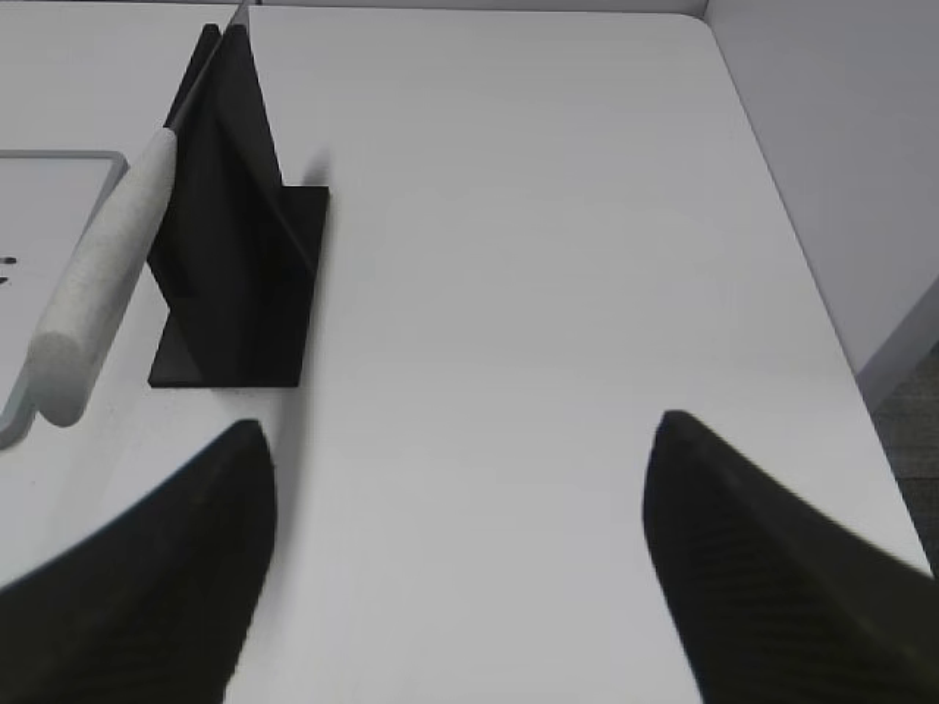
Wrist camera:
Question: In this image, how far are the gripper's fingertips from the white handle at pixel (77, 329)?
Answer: 157 mm

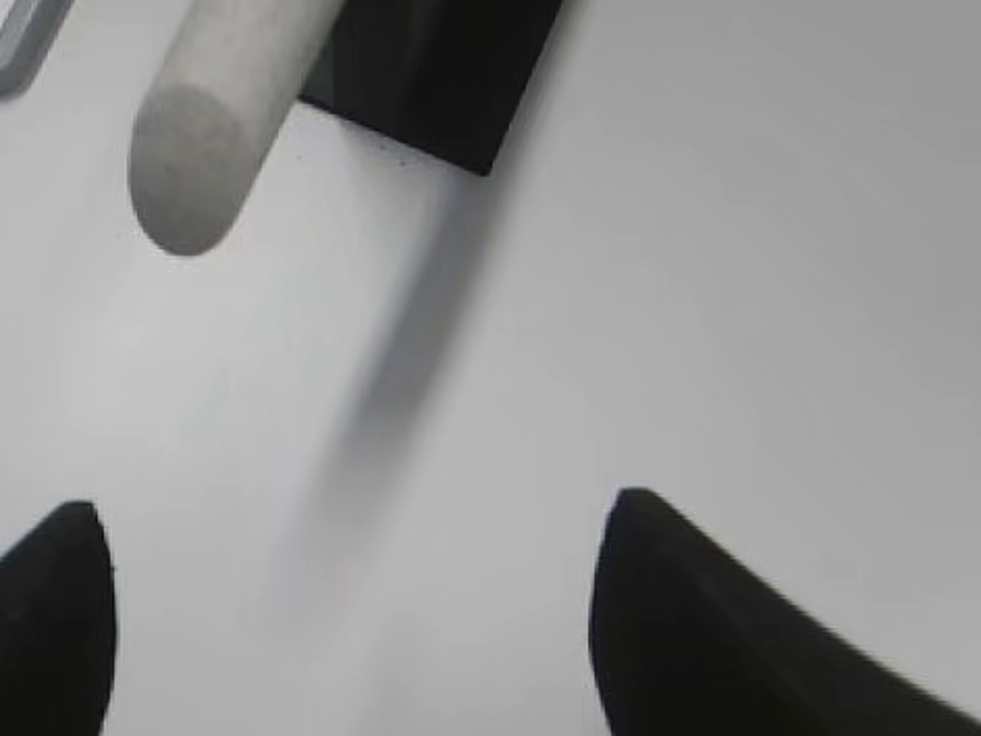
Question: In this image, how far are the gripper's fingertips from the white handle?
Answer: 78 mm

